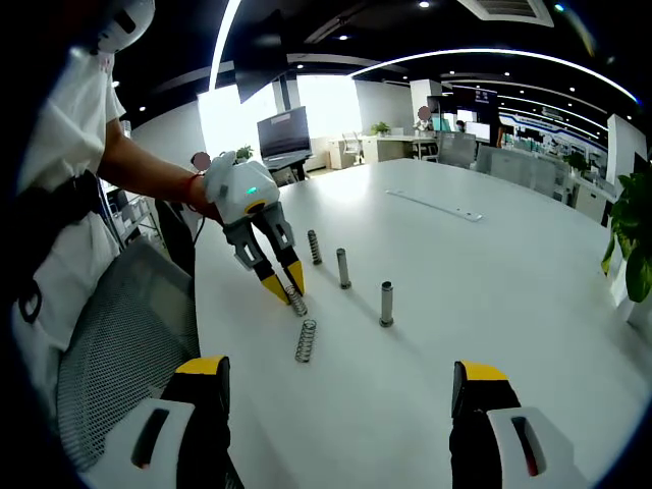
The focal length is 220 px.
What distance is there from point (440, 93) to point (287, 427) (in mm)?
6779

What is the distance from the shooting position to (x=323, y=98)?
371.3cm

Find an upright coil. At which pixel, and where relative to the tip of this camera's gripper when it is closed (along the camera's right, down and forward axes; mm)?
(313,247), offset (-39, -83, 218)

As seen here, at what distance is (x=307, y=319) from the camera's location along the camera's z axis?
26.0 centimetres

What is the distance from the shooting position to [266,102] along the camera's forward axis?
3.231m

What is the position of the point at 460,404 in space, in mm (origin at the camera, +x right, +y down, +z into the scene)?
(51, 58, 62)

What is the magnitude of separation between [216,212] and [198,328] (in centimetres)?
17.2

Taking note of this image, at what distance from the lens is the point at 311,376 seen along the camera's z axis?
19.8 centimetres

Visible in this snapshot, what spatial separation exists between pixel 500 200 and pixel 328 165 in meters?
4.464

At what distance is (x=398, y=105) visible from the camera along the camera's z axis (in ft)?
14.708

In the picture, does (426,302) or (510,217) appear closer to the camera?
(426,302)

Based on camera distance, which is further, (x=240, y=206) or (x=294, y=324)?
(x=294, y=324)

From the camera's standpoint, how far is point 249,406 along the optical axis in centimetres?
16.9

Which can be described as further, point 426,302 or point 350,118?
point 350,118

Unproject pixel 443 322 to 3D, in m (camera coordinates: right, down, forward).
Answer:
(0.128, 0.074, 0.227)

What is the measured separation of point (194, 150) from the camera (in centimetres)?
295.3

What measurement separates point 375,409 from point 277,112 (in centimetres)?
460.0

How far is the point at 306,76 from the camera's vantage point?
10.929ft
